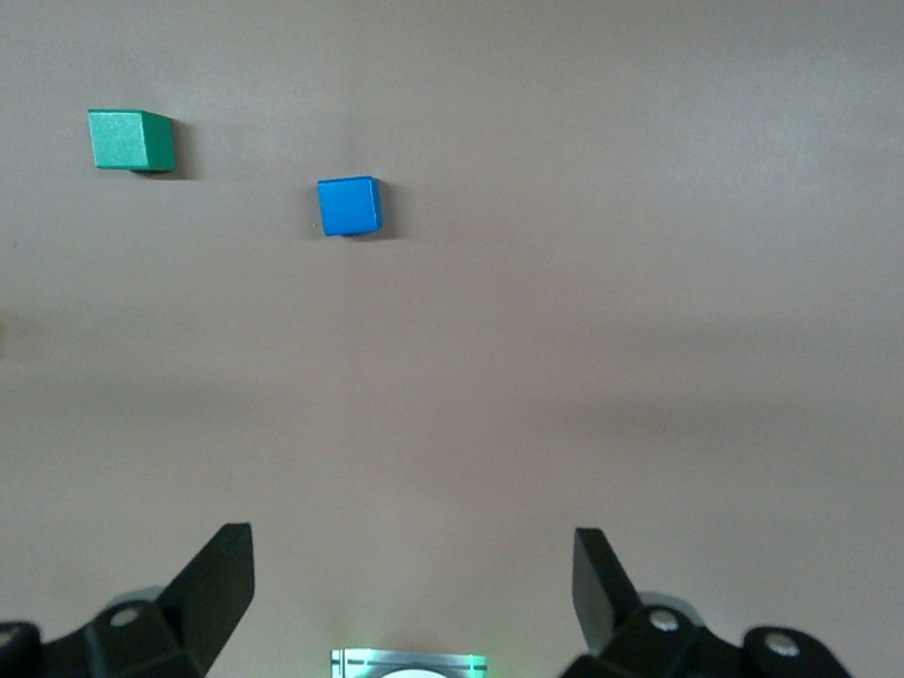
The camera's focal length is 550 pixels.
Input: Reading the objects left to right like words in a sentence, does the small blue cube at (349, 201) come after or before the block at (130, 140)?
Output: after
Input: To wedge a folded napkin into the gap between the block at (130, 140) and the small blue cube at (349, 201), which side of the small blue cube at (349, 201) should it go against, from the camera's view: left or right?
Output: left
